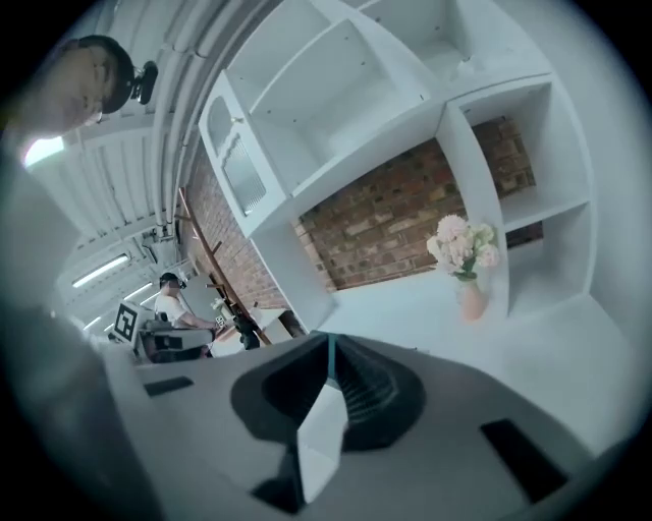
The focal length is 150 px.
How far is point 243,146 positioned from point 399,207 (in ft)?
1.930

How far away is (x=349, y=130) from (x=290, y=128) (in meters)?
0.228

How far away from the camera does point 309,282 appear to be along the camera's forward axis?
2.440ft

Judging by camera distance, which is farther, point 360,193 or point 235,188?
point 360,193

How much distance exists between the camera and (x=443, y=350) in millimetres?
308

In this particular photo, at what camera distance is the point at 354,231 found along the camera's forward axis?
2.257ft

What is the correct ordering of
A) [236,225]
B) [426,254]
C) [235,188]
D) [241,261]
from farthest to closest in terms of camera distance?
[241,261] → [236,225] → [426,254] → [235,188]

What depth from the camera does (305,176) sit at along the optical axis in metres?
0.463

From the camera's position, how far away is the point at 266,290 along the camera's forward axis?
4.369ft

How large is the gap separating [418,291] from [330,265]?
0.458m

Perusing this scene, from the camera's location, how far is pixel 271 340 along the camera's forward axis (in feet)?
3.457

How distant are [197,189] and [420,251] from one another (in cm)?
212.8

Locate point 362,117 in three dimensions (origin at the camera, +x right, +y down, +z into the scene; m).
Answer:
(0.105, -0.479, 0.403)

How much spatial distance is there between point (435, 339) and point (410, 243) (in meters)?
0.375

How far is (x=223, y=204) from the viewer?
1.128 m

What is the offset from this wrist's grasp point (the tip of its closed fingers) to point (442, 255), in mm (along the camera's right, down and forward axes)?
(232, -61, 165)

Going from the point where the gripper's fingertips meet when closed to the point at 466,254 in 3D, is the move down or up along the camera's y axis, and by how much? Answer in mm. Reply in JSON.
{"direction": "up", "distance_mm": 63}

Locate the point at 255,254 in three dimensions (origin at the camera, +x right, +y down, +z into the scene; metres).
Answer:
(-0.611, -0.042, 1.176)

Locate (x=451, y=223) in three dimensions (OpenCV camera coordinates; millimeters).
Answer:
(249, -76, 266)

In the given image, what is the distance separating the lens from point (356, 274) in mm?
782

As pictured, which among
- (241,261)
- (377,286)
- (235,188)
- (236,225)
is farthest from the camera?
(241,261)

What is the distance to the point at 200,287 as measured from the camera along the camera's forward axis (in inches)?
73.81

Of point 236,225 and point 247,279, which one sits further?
point 247,279

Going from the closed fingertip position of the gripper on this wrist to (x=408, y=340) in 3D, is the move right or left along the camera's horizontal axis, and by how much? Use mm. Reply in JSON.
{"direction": "right", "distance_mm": 238}

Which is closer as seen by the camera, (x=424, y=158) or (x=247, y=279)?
(x=424, y=158)

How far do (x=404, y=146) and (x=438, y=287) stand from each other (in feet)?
1.575

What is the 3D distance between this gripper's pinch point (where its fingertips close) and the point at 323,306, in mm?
691
